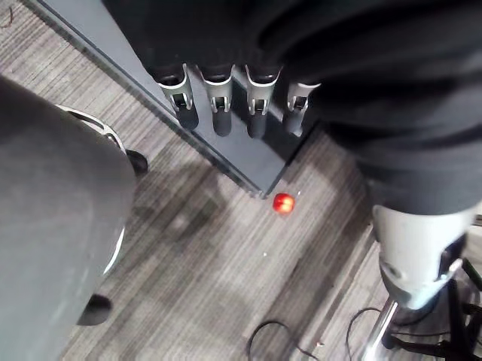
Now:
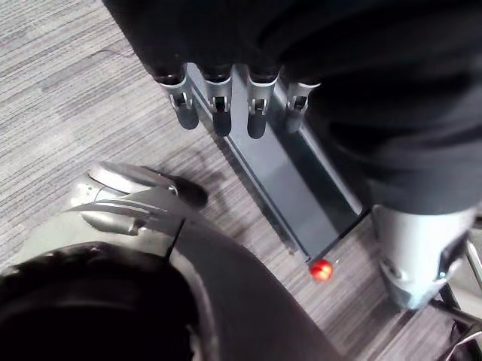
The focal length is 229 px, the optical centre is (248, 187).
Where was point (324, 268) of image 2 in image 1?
[285, 200]
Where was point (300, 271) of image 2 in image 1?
[265, 210]
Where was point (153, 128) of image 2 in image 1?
[58, 100]
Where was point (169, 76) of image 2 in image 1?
on the gripper
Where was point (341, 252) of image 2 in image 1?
[301, 183]
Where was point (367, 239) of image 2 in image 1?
[324, 164]
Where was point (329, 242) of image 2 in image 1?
[278, 172]
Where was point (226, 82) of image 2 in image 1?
on the gripper
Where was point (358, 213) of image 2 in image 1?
[299, 136]
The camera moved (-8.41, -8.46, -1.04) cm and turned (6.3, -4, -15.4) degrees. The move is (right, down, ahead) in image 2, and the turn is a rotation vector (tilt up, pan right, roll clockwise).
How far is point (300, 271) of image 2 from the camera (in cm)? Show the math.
Match in image 1: (265, 210)
Lens distortion: small
With the camera's turn undone = (265, 210) rotated by (-6.3, 4, 15.4) degrees = (271, 242)
Parallax in x = 271 - 300 = -29 px
Pixels from centre = 271 - 248 = 23 px
Depth = (focal length * move right - pixels from centre * move ahead) / parallax = (229 * (-8.41) - 23 * (-1.04)) / (-29) = (-1925.89 - (-23.92)) / (-29) = -1901.97 / (-29) = 65.6 cm
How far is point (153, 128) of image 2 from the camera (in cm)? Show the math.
Match in image 1: (58, 100)
Lens distortion: small
With the camera's turn undone = (58, 100) rotated by (-6.3, 4, 15.4) degrees = (114, 90)
Parallax in x = 114 - 153 = -39 px
Pixels from centre = 114 - 248 = -134 px
Depth = (focal length * move right - pixels from centre * move ahead) / parallax = (229 * (-8.41) - (-134) * (-1.04)) / (-39) = (-1925.89 - 139.36) / (-39) = -2065.25 / (-39) = 53.0 cm
